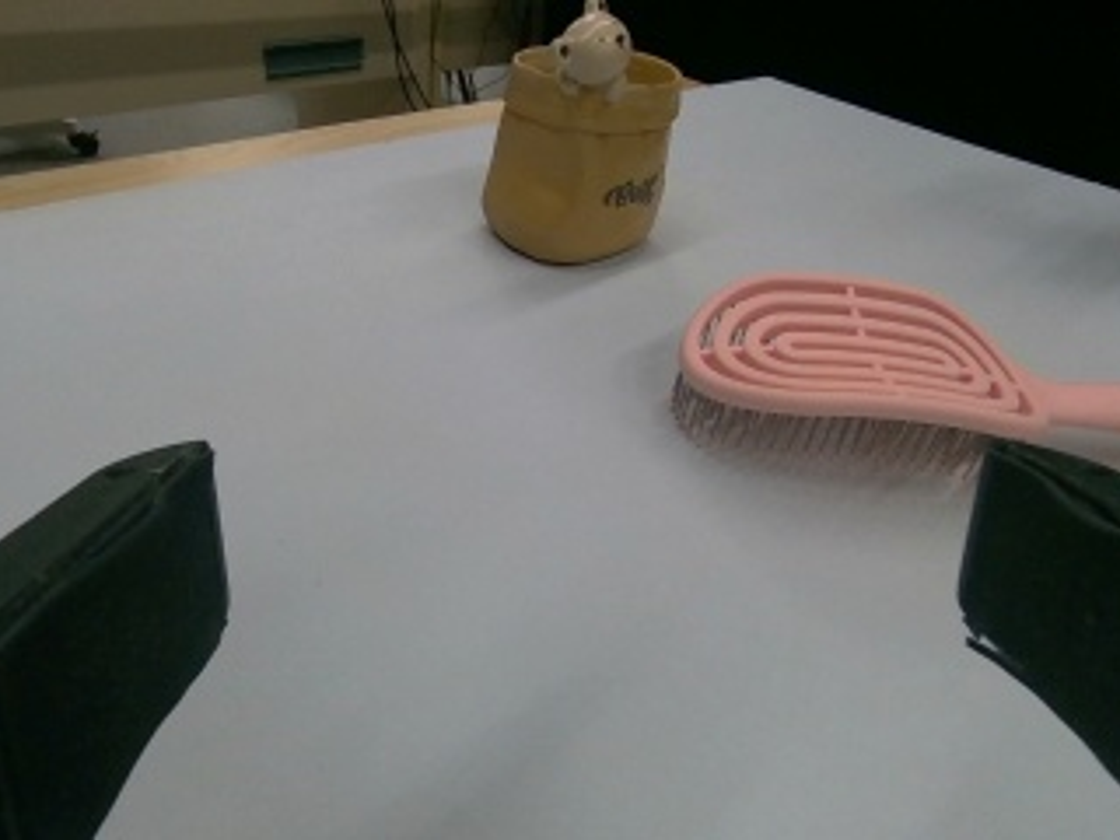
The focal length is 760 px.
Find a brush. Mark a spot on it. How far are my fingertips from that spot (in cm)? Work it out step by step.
Where the fingertips would meet: pixel (576, 470), depth ≈ 11.4 cm
Brush: pixel (841, 372), depth ≈ 23.4 cm
Forward = object depth - fingertip depth = 23.4 - 11.4 = 12.0 cm
Right of the fingertips ≈ 9.2 cm
Down from the fingertips ≈ -2.2 cm
Straight-line distance = √(forward² + right² + down²) = √(12.0² + 9.2² + (-2.2)²) = 15.3 cm
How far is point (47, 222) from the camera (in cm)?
33.5
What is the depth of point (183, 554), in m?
0.08
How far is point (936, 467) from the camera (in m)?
0.25
